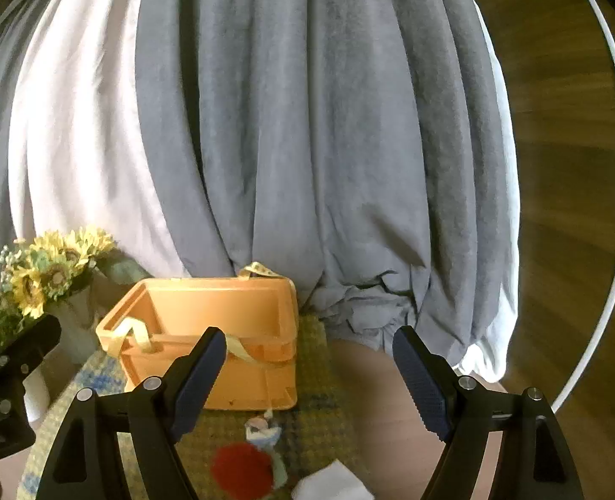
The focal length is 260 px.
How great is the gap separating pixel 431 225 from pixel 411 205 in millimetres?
51

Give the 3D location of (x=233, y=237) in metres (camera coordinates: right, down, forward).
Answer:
(-0.137, -0.023, 0.478)

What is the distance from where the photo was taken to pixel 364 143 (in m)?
0.380

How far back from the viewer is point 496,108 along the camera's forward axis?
0.913ft

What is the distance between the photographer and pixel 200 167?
1.379 feet

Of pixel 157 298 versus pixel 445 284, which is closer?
pixel 445 284

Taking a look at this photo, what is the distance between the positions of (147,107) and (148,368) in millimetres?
460

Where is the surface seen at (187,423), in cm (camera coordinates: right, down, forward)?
(-3.8, 5.4, 6.3)

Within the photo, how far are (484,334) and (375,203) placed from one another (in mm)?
327

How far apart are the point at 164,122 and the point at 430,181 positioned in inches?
17.87

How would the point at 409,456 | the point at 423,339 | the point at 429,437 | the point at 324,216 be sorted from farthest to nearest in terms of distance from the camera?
the point at 324,216 > the point at 423,339 > the point at 429,437 > the point at 409,456

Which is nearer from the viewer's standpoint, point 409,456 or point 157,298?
point 409,456

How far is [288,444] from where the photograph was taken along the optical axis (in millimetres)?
281

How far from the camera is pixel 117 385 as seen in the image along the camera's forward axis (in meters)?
0.327

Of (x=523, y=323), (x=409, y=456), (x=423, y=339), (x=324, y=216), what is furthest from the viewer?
(x=324, y=216)

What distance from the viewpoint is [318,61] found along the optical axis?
1.262 ft

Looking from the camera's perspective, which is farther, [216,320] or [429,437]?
[216,320]

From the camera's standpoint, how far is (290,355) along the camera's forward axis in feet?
1.003

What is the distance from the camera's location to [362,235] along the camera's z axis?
0.470 metres

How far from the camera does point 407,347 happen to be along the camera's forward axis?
94 mm

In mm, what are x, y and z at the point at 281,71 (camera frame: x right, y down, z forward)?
(-42, -283, 344)

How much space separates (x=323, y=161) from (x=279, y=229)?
0.151m

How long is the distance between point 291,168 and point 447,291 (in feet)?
1.057
